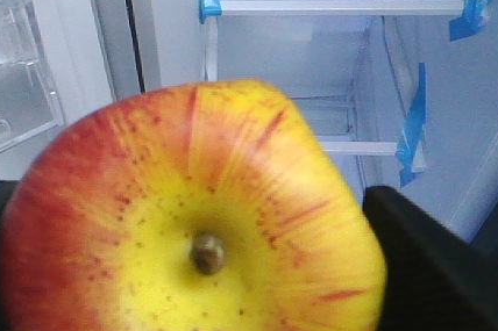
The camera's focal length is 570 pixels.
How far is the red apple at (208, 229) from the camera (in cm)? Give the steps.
Real size: about 6.0 cm
Endpoints: (2, 229), (370, 229)
Size in the image = 370 - 2 = 368 px
Depth = focal length * real size / size in the image = 570 * 6.0 / 368 = 9.3 cm
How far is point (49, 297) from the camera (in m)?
0.088
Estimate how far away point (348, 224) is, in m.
0.093
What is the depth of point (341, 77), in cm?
114.1
